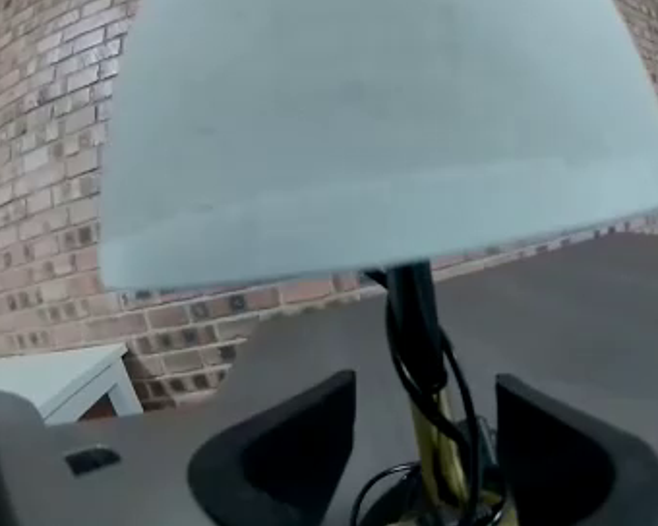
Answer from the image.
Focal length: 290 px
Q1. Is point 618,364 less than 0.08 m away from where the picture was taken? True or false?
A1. False.

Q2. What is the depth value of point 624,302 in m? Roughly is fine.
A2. 0.31 m.

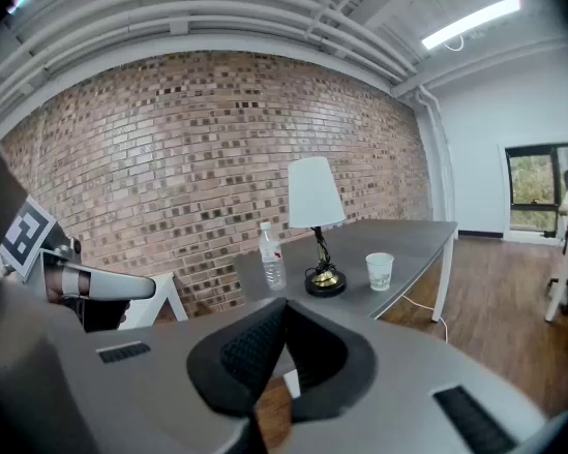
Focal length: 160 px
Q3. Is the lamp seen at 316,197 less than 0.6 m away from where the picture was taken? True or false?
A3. True.

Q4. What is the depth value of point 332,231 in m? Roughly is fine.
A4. 1.17 m.

